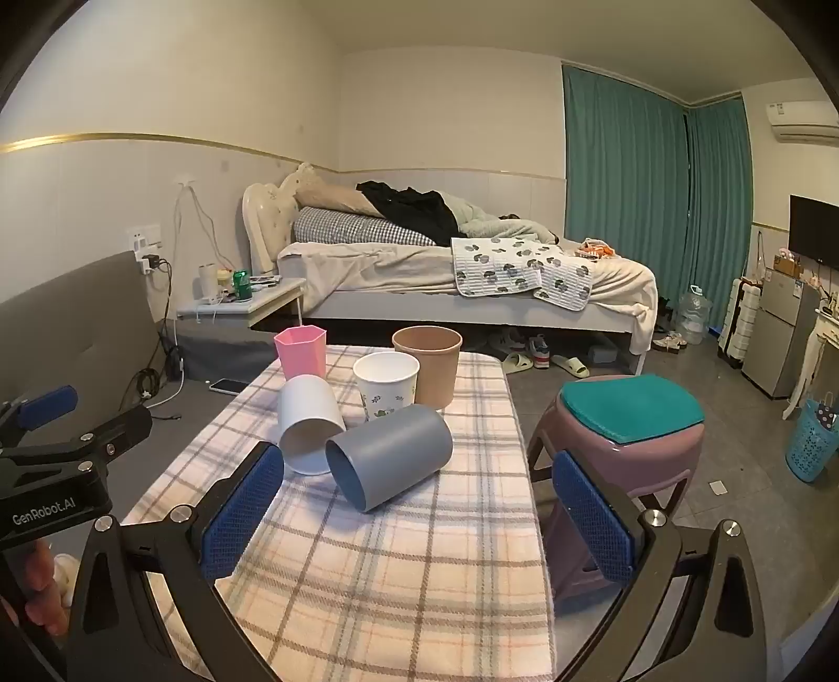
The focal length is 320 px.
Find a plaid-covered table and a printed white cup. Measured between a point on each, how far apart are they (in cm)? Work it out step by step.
Plaid-covered table: at (399, 567), depth ≈ 20.9 cm
Printed white cup: at (387, 382), depth ≈ 32.1 cm
Difference across the image ≈ 13.6 cm
Depth difference = 32.1 − 20.9 = 11.2 cm
Total distance = √(difference across the image² + depth difference²) = √(13.6² + 11.2²) = 17.6 cm
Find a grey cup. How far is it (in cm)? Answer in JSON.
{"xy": [391, 454], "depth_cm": 25.3}
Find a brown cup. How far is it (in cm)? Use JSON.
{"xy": [429, 364], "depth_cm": 38.3}
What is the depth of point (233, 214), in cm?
130.8
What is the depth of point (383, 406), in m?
0.34
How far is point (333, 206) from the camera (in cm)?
167.0
